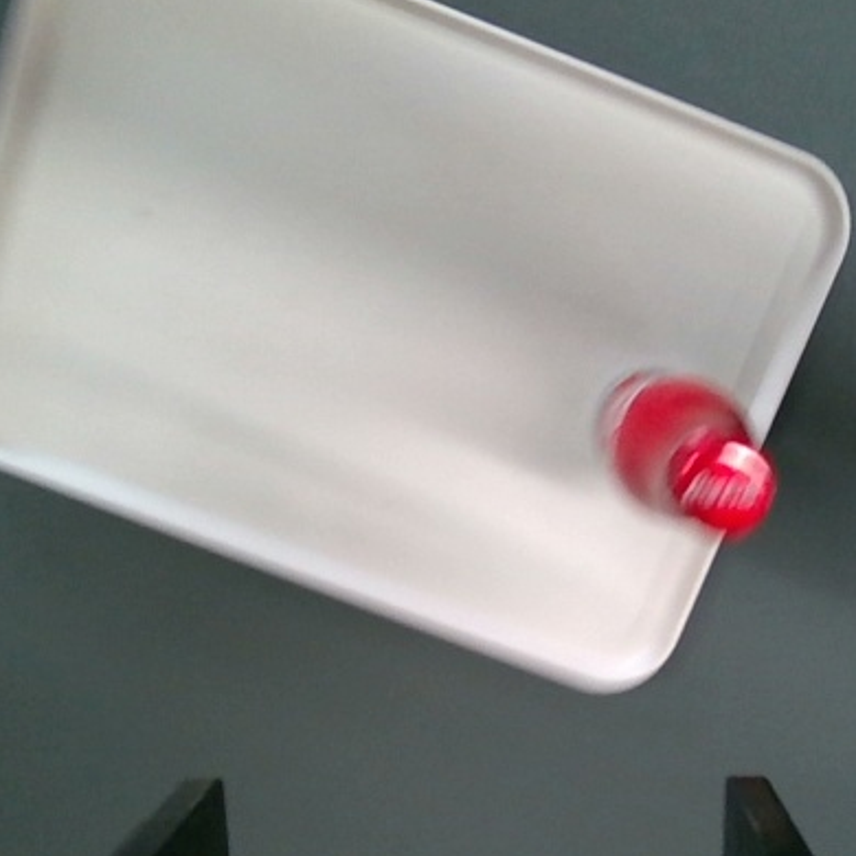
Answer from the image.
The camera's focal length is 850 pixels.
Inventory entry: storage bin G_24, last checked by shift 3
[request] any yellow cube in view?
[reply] No, no yellow cube.
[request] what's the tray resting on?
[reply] A dark grey-green surface.
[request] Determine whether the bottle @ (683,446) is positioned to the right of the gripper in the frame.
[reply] Yes.
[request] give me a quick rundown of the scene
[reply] A white rectangular tray with rounded corners sits at an angle on a dark grey-green surface. A red-capped bottle is near one end of it, a bit blurred. Two dark gripper fingertips show along the bottom edge of the view.
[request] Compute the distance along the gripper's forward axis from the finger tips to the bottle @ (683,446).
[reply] 5.7 inches.
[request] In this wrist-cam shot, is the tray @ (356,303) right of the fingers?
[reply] No.
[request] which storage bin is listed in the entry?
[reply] G_24
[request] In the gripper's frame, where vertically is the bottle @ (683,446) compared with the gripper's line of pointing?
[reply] 2.1 inches up.
